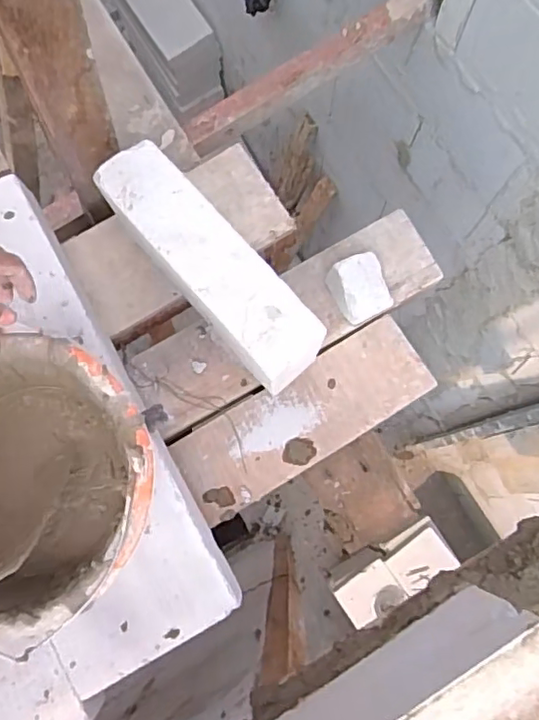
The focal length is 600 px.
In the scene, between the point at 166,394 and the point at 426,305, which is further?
the point at 426,305

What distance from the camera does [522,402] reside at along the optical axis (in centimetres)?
153.6

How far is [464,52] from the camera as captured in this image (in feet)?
3.305

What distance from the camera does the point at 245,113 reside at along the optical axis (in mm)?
984

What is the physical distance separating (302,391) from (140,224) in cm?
31.2

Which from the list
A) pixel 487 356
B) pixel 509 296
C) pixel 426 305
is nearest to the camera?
pixel 509 296

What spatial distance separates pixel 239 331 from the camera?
1.939ft

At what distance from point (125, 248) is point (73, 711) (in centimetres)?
55.1

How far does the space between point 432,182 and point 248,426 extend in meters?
0.832

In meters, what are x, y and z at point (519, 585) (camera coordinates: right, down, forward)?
(0.265, 0.239, 0.654)

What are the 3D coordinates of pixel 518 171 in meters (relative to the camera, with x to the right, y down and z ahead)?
(0.439, -0.332, 1.057)

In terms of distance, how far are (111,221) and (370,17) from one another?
1.888 ft

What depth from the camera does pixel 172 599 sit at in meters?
0.669

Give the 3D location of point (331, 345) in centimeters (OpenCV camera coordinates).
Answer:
(8.3, -1.9, 80.3)

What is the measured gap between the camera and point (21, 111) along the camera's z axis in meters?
1.112

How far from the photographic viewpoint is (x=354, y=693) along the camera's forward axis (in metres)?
0.578

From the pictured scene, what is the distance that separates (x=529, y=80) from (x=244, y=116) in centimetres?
45.2

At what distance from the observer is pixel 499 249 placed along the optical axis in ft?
4.066

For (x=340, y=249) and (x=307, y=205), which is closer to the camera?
(x=340, y=249)

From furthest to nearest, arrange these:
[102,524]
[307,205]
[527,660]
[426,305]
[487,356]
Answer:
[307,205] > [426,305] > [487,356] > [102,524] > [527,660]

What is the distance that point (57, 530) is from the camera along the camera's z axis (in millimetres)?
595

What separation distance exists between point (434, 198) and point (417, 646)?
40.63 inches

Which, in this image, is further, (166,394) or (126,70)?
(126,70)
